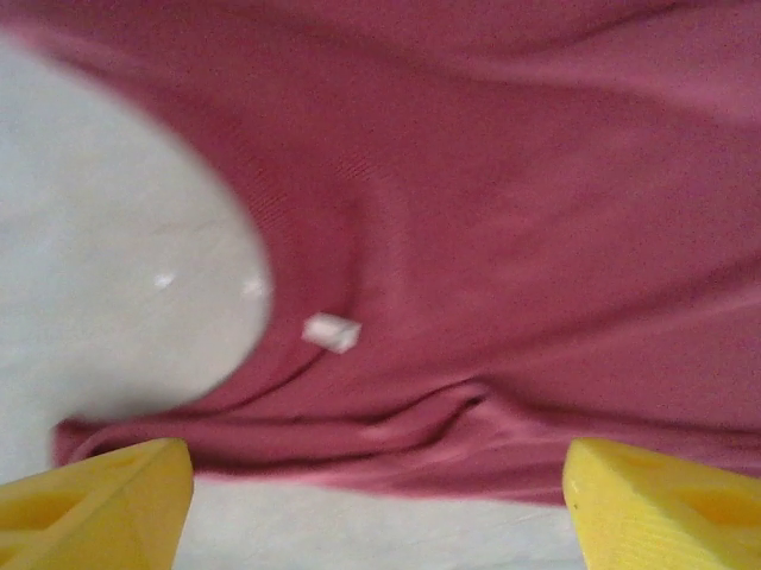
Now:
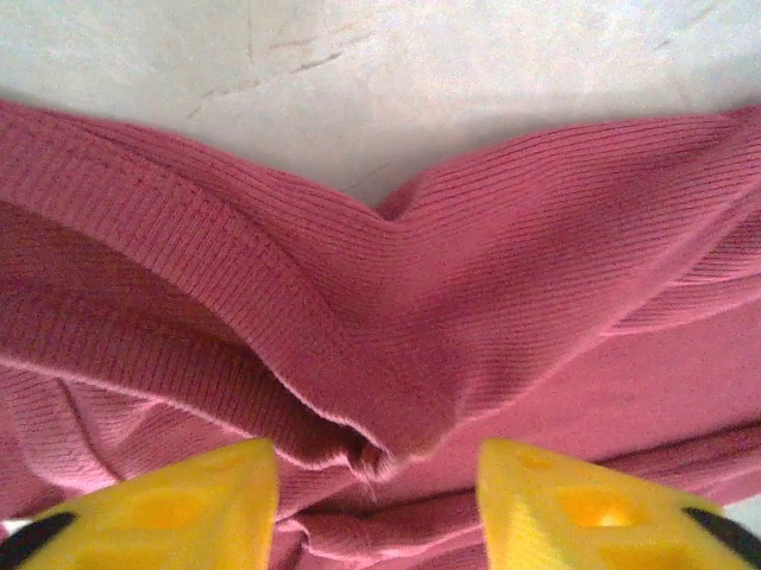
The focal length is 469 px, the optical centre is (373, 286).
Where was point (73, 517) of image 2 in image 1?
on the gripper
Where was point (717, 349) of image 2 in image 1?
out of view
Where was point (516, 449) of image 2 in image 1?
on the gripper
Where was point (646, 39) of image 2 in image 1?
out of view
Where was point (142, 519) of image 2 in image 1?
on the gripper
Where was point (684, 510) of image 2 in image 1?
on the gripper
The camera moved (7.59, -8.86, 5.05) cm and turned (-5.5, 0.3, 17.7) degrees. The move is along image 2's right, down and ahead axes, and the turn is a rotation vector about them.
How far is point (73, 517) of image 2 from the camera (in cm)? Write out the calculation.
Match in image 1: it moves with the camera, so can't triangulate
Depth by eye ≈ 6.2 cm
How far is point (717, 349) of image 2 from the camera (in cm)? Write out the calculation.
Match in image 1: out of view, so can't triangulate
Depth by eye ≈ 17.4 cm
